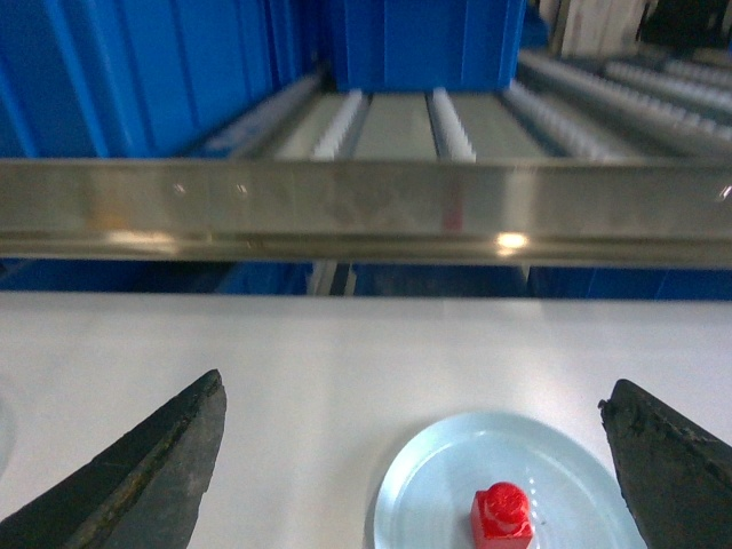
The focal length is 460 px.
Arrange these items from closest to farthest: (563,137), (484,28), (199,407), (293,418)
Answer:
(199,407), (293,418), (563,137), (484,28)

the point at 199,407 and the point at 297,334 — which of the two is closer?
the point at 199,407

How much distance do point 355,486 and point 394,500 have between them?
0.105 feet

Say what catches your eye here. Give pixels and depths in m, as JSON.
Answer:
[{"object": "red block", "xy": [502, 515], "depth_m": 0.291}, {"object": "pale blue plate", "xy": [424, 503], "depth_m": 0.337}, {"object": "roller shelf", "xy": [402, 120], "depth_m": 0.749}]

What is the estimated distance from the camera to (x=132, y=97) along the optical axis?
15.84 inches

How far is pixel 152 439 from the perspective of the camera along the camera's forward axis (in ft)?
0.248

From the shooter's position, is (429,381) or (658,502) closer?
(658,502)

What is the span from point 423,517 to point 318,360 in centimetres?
18.2

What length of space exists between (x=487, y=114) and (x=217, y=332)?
53.9 cm

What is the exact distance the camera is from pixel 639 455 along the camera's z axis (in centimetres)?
8.9

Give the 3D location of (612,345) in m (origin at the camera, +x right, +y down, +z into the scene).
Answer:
(0.244, 0.060, 0.472)

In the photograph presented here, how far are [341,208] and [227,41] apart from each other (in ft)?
1.094

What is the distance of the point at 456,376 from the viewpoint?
438 millimetres

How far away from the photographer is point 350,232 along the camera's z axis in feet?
1.440

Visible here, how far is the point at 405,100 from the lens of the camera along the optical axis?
82.7 centimetres

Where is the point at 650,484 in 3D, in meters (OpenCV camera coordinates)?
(0.052, 0.037, 0.086)

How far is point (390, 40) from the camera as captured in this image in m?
0.779

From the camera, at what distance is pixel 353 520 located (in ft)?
1.086
